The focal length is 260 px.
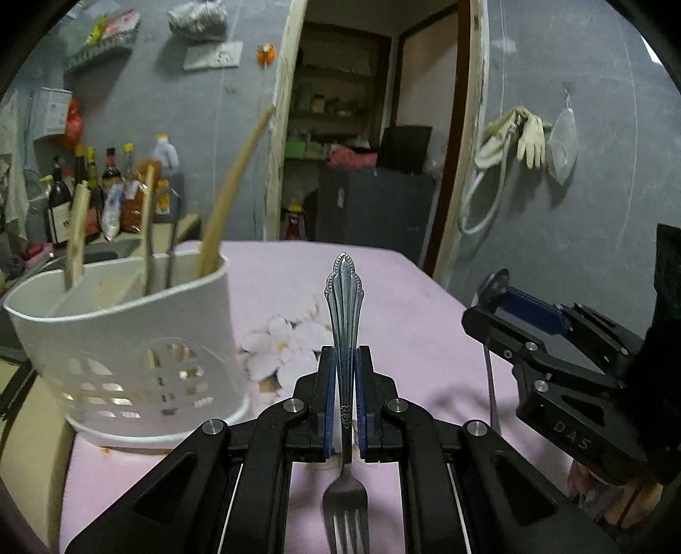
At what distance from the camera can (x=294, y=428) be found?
2.77 inches

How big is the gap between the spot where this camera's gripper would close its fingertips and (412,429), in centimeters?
6.8

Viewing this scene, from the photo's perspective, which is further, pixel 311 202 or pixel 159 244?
pixel 311 202

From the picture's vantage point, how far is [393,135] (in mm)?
1451

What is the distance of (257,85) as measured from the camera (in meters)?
0.562

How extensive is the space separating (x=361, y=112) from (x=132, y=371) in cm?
224.9

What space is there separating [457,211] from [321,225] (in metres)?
0.858

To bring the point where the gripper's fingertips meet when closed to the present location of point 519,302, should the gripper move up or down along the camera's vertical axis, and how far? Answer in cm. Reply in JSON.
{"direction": "up", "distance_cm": 2.4}

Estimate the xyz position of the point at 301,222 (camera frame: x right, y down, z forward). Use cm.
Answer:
(-29.2, -46.1, 182.0)

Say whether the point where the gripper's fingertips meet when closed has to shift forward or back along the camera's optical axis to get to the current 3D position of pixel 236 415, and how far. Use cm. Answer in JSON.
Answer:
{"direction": "forward", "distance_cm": 3.2}

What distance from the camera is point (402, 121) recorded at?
1.571 m

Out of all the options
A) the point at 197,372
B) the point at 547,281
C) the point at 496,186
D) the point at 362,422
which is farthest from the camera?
the point at 496,186

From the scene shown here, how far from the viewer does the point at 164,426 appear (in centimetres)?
12.6

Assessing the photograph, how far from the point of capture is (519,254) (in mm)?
794

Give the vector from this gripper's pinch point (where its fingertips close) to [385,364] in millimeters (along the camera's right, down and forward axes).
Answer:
(46, 46, 132)

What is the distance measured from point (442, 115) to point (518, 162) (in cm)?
62.6

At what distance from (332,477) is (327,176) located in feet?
4.884

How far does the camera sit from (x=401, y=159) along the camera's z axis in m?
1.389

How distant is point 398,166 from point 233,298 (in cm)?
140.0

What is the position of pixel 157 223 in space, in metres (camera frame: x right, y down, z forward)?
(-0.513, -0.178, 0.578)

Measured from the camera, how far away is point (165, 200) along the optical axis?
0.560 meters

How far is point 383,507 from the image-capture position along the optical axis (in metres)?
0.128

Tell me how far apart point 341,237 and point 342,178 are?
30.0 cm

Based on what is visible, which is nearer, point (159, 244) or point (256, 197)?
point (159, 244)

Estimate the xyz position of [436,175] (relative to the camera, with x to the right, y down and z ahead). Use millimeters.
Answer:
(501, -589, 1226)

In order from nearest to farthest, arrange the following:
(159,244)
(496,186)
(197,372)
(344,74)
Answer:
1. (197,372)
2. (159,244)
3. (496,186)
4. (344,74)

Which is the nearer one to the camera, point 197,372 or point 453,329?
point 197,372
